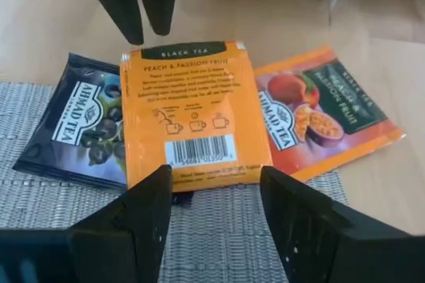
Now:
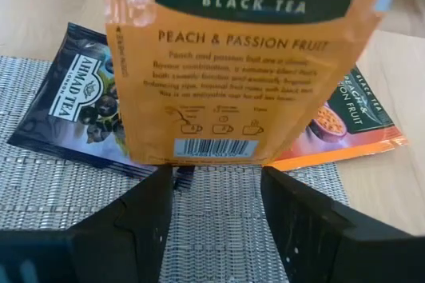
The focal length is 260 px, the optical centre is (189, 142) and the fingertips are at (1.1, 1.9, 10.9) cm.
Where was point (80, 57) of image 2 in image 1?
[81, 84]
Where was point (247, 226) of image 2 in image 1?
[250, 244]
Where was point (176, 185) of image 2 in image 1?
[177, 202]
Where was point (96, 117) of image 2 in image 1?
[97, 140]
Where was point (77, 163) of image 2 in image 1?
[80, 185]
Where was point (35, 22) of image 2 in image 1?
[40, 50]
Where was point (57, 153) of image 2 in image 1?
[60, 175]
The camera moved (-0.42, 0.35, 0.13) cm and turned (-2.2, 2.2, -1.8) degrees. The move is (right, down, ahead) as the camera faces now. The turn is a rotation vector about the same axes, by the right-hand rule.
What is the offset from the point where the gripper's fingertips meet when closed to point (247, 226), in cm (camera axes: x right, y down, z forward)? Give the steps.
In image 1: (250, 244)
Lens distortion: small
With the camera's turn undone = (250, 244) rotated by (2.2, -2.2, 1.8) degrees = (236, 234)
Shift in x = 236 - 247 = -11 px
Pixels from centre = 236 - 189 = 47 px
Depth = (focal length * move right - pixels from centre * move ahead) / shift = (260 * (-0.42) - 47 * 0.13) / (-11) = (-109.2 - 6.11) / (-11) = -115.31 / (-11) = 10.5 cm
Right of the camera = (x - centre x) * depth / focal length = (247 - 189) * 10.5 / 260 = 2.3 cm
Down from the camera = (y - centre y) * depth / focal length = (226 - 142) * 10.5 / 260 = 3.4 cm
From the fingertips = (right, down, depth) - fingertips = (2.3, 3.4, 10.5) - (1.1, 1.9, 10.9) = (1.2, 1.5, -0.4) cm
Between the fingers? maybe
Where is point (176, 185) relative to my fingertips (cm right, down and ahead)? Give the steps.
In image 1: (177, 202)
Lens distortion: small
With the camera's turn undone = (177, 202) rotated by (2.2, -2.2, 1.8) degrees = (165, 191)
Shift in x = 165 - 176 = -11 px
Pixels from centre = 165 - 189 = -24 px
Depth = (focal length * move right - pixels from centre * move ahead) / shift = (260 * (-0.42) - (-24) * 0.13) / (-11) = (-109.2 - (-3.12)) / (-11) = -106.08 / (-11) = 9.6 cm
Right of the camera = (x - centre x) * depth / focal length = (176 - 189) * 9.6 / 260 = -0.5 cm
Down from the camera = (y - centre y) * depth / focal length = (185 - 142) * 9.6 / 260 = 1.6 cm
From the fingertips = (right, down, depth) - fingertips = (-0.5, 1.6, 9.6) - (1.1, 1.9, 10.9) = (-1.6, -0.3, -1.3) cm
Between the fingers? yes
